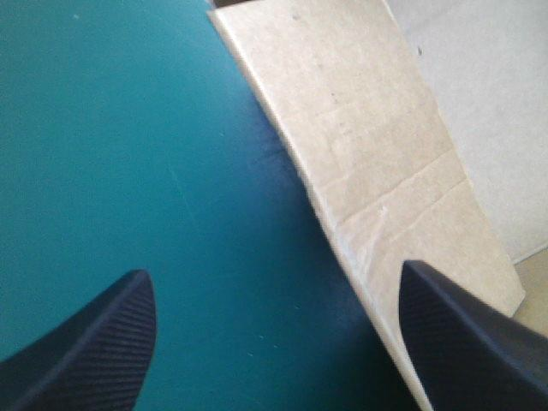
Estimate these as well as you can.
Input: How far from the camera would you say the spot at pixel x=70, y=46 is? In inches, please.
Output: 11.5
Input: At what distance from the camera does the spot at pixel x=101, y=199 appear? In inches, please.
Output: 11.5
Input: Camera distance of the spot at pixel x=329, y=395? In inches, please.
Output: 10.6
Input: What's the range from the camera to the spot at pixel x=456, y=52? In inches, please.
Output: 10.2
